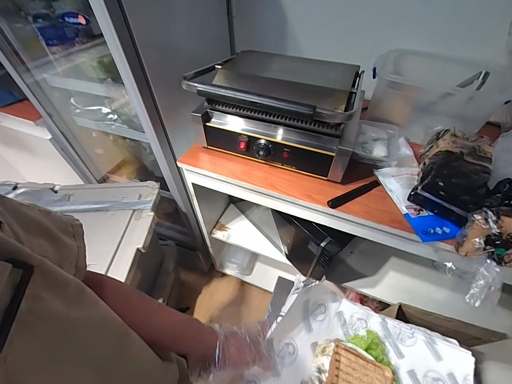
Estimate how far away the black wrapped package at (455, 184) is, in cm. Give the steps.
Opposite edges: (474, 134), (448, 221)
Physical span ≈ 21.7 cm
Span in the image = √((474 - 448)² + (221 - 134)²) = 91 px
Focal length ≈ 230 px
Depth = focal length × physical span / span in the image = 230 × 21.7 / 91 = 54.8 cm
